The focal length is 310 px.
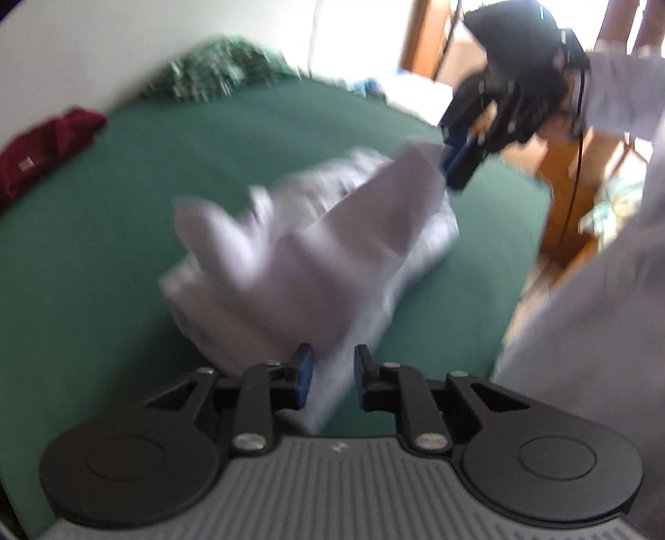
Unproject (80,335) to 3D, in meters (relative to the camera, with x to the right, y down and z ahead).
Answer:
(-0.213, 0.048, 0.182)

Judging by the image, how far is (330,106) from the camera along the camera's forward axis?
476mm

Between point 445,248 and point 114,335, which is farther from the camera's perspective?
point 445,248

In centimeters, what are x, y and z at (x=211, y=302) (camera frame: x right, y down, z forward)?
(-7.6, 1.5, 17.0)

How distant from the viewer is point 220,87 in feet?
1.580

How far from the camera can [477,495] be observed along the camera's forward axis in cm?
4.1

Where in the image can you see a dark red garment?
(46, 146)

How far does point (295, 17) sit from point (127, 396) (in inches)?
38.68

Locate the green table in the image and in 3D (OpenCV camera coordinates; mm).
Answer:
[125,249], at (-205, -26, 242)

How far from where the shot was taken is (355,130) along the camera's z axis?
1.399ft

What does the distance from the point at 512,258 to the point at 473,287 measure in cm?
7.5

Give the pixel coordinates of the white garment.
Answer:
[316,249]

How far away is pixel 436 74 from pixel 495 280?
5.558 feet

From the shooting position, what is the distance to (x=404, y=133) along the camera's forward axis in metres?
0.440

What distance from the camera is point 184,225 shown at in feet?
0.498

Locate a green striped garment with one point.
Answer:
(220, 75)

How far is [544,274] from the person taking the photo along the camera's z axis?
1390 millimetres

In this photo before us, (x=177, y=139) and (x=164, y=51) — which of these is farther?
(x=164, y=51)

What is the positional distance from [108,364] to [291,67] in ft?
2.126

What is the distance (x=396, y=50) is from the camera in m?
1.135

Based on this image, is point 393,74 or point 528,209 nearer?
point 528,209
